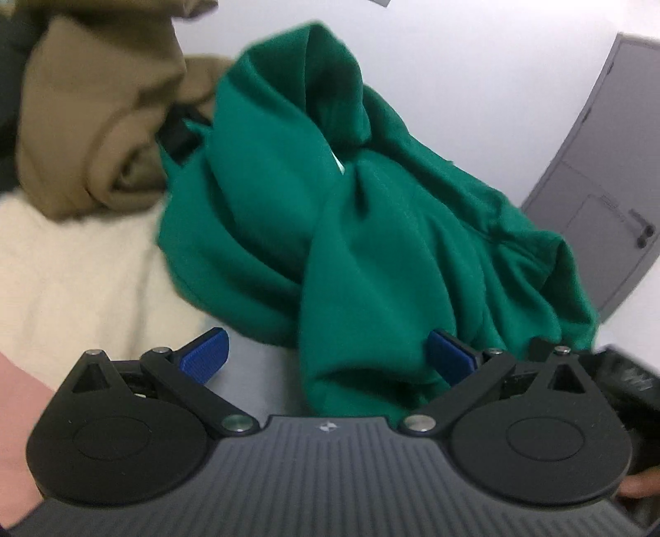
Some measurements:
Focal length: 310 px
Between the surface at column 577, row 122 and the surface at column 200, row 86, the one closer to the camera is the surface at column 200, row 86.
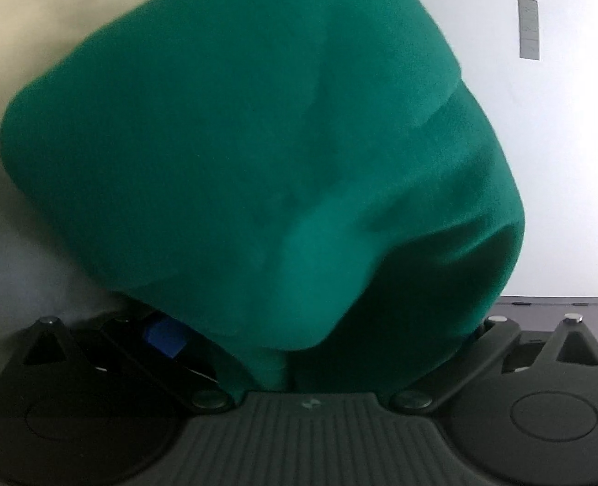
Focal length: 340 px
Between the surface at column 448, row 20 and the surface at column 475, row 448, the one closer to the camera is the surface at column 475, row 448.
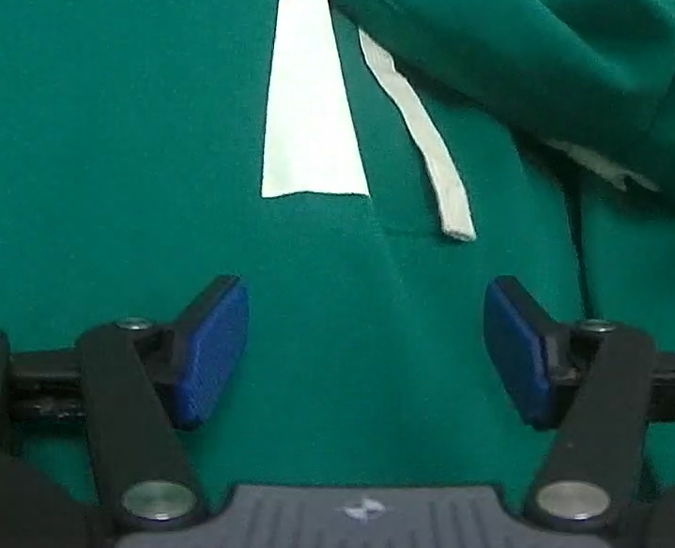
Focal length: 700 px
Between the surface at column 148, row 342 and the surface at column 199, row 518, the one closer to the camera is the surface at column 199, row 518.
